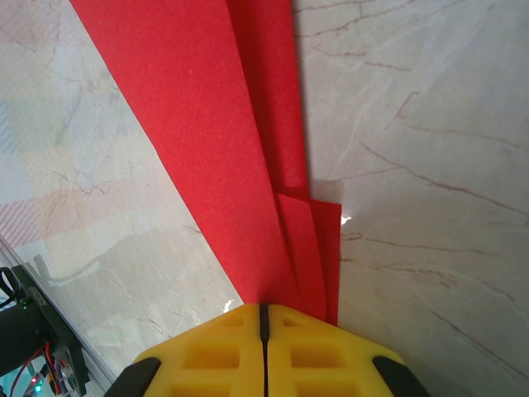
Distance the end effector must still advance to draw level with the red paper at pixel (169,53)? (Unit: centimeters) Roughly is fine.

~3 centimeters

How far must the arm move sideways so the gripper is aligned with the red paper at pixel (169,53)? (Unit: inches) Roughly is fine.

left: 1 inch

